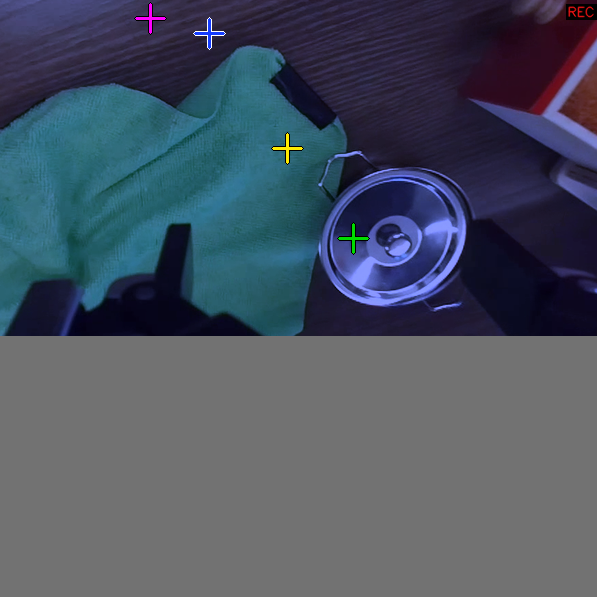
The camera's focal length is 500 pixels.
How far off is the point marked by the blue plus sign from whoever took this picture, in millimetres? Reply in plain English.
Looking through the camera, the point marked by the blue plus sign is about 312 mm away.
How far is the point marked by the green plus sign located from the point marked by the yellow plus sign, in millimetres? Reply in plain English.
The vector from the point marked by the green plus sign to the point marked by the yellow plus sign has a length of 76 mm.
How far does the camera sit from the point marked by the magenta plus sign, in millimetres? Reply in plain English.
From where the picture was taken, the point marked by the magenta plus sign is about 303 mm away.
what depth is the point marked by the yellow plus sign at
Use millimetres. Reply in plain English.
The point marked by the yellow plus sign lies at roughly 340 mm from the camera.
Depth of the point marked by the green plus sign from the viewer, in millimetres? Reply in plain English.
The range from the camera to the point marked by the green plus sign is 345 mm.
